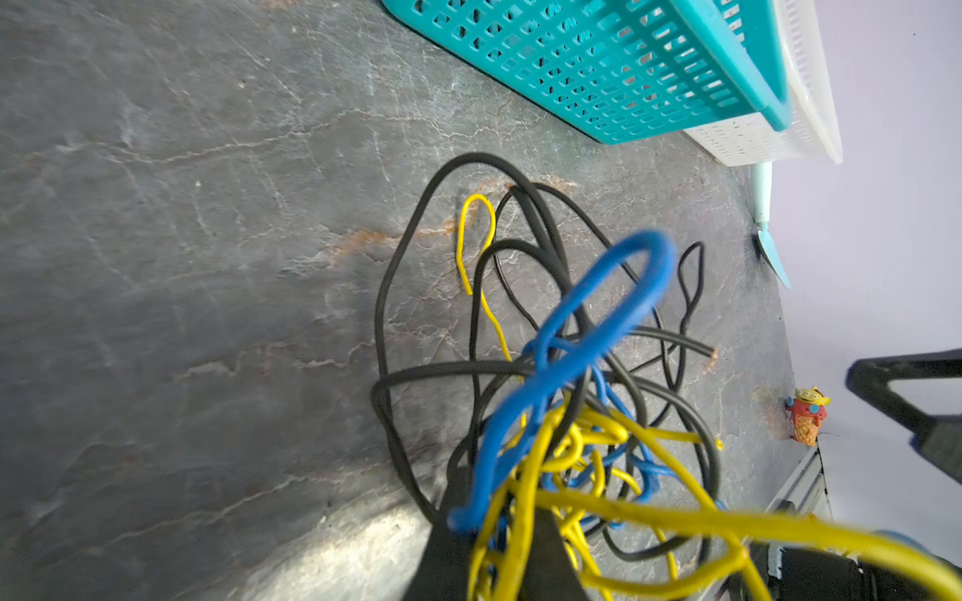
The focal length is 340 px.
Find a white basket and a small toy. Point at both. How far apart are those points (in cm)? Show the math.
White basket: at (743, 140), depth ~ 36.2 cm
Small toy: at (806, 407), depth ~ 45.5 cm
Offset across the image ~ 33.5 cm
Depth offset = 45.5 - 36.2 = 9.3 cm
Distance = sqrt(offset across the image**2 + depth offset**2) = sqrt(33.5**2 + 9.3**2) = 34.8 cm
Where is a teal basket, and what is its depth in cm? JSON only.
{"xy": [639, 69], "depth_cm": 17.3}
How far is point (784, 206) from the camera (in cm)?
53.7
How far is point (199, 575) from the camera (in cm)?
9.9
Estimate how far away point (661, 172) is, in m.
0.328
